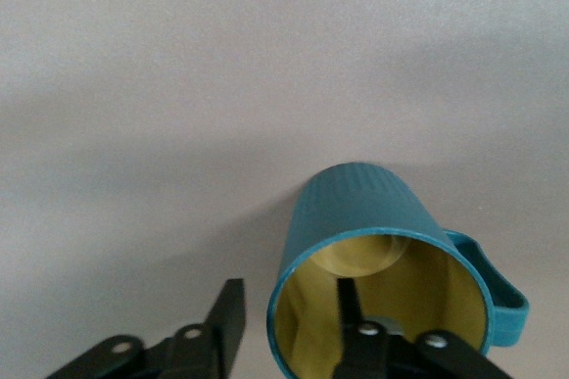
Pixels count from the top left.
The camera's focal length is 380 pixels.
### Is the pointing axis of your fingers within 40 millimetres of the teal cup? Answer yes or no.
no

### How would you describe where the handle is, relative to the fingers, on all three gripper axes (millimetres)?
96 millimetres to the right, 4 millimetres down, 1 millimetre back

### Quick check: fingertips to the teal cup, along the approach axis, how far (millimetres)?
~20 millimetres

